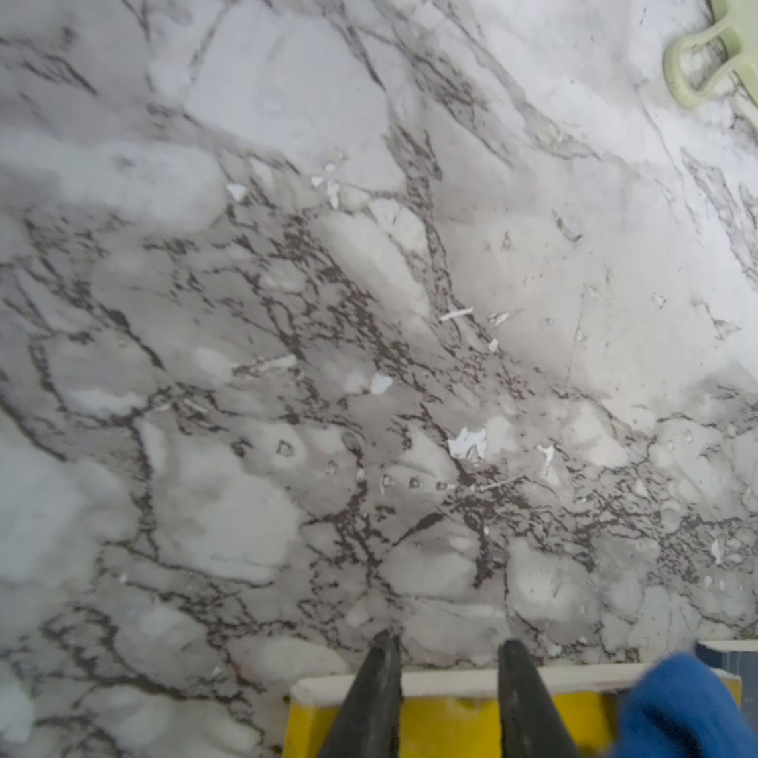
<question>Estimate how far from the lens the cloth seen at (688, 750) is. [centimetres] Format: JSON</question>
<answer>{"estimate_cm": 9.6}</answer>
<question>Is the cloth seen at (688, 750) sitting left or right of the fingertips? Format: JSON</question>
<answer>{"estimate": "right"}</answer>
